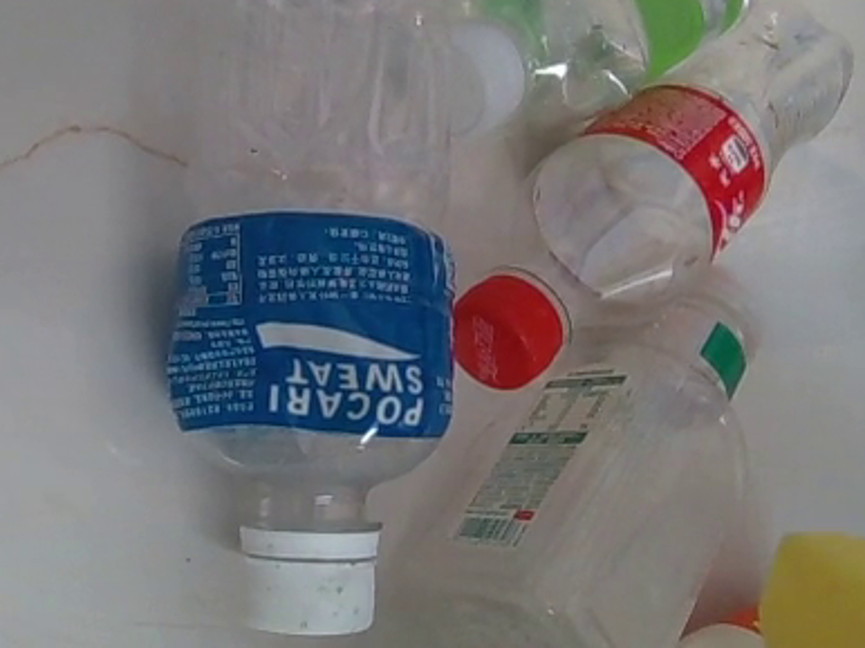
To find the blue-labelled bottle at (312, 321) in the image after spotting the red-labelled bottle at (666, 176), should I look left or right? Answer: left
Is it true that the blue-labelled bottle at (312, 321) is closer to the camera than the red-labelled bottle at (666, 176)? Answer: yes
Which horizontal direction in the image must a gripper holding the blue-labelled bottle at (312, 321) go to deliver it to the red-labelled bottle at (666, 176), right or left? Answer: right
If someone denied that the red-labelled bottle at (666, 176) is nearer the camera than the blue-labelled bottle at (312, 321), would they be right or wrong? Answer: right
